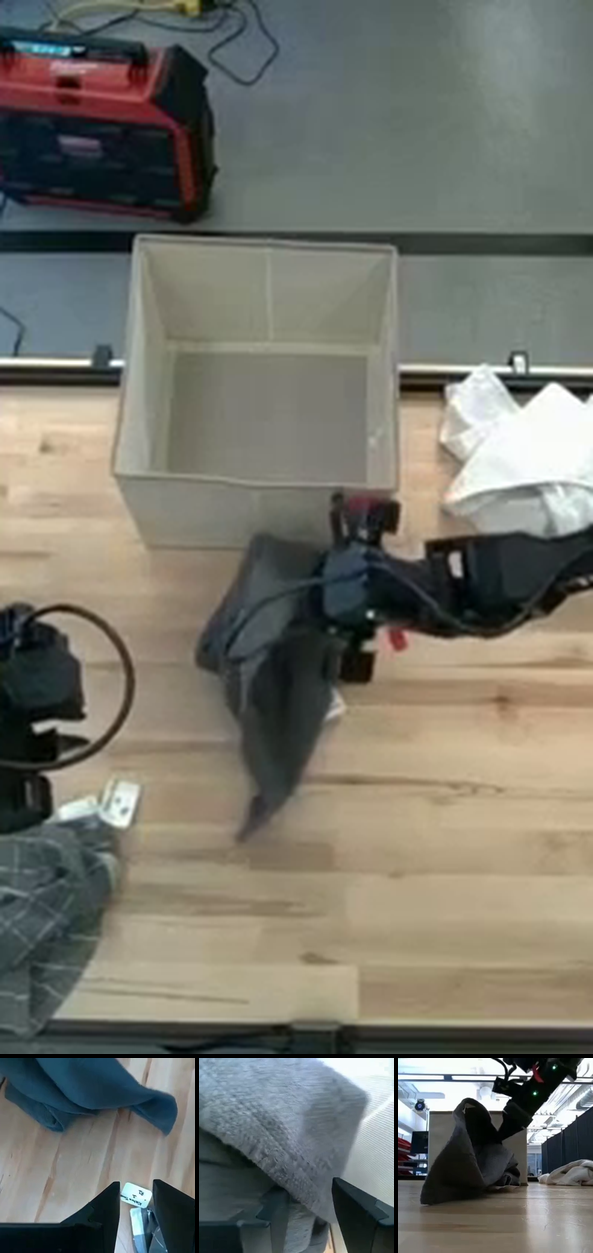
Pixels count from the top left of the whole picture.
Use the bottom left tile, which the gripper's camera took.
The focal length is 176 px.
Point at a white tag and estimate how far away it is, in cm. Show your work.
Position in the image: (136, 1193)
Edge pixels: (132, 1205), (139, 1186)
Size in pixels = sqrt((139 - 132)**2 + (1205 - 1186)**2) = 20 px
Actual size ~ 3.4 cm
Depth = focal length * actual size / size in pixels = 176 * 3.4 / 20 = 29.9 cm
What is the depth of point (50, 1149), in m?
0.314
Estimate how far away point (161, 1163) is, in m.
0.324
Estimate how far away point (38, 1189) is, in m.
0.300
